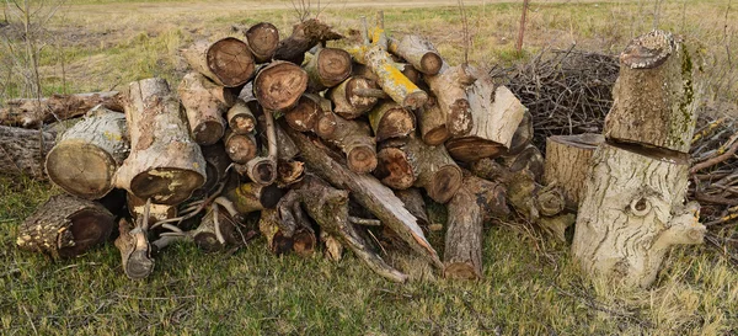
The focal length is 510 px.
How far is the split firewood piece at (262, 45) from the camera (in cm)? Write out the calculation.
Edges: (262, 22), (262, 63)
Real size ≈ 31.7 cm
Apparent size = 63 − 22 = 41 px
Depth = focal length × real size ÷ apparent size = 510 × 31.7 ÷ 41 = 394.3 cm
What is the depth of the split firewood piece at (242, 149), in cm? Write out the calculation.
Edges: (224, 146), (257, 146)
Real size ≈ 26.5 cm
Apparent size = 257 − 224 = 33 px
Depth = focal length × real size ÷ apparent size = 510 × 26.5 ÷ 33 = 409.5 cm
